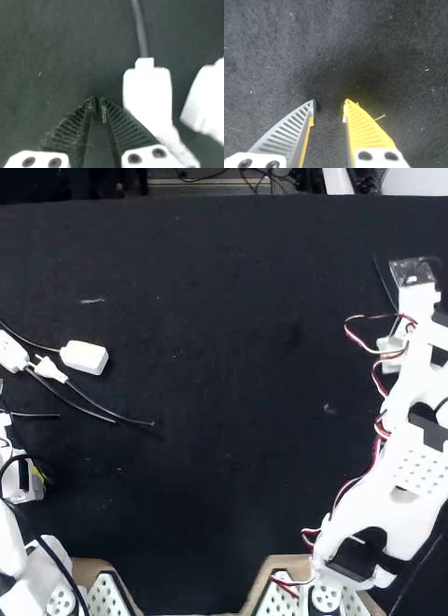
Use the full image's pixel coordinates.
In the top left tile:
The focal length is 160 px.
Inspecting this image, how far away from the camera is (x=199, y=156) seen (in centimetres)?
14.3

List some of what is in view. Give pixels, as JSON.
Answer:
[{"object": "black cord", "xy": [139, 28]}]

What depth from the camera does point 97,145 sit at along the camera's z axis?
0.419 ft

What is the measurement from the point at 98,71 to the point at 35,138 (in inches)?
2.72

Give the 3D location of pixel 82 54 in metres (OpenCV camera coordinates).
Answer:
(-0.019, -0.020, 0.112)

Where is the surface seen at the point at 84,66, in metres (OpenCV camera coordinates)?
(-0.019, -0.011, 0.114)

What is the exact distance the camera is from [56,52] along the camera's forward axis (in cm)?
10.9

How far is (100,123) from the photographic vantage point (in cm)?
12.2

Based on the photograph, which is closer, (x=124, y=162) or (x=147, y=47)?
(x=124, y=162)

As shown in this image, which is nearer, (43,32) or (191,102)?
(43,32)

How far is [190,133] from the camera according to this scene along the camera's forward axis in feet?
0.45

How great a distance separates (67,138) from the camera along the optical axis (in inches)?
3.49

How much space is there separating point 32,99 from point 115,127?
6.3 cm

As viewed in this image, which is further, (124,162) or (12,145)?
(12,145)

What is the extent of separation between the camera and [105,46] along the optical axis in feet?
0.37

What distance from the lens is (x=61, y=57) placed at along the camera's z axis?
0.362ft

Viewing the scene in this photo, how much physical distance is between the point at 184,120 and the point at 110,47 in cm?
8.4

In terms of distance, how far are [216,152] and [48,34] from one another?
0.17 meters
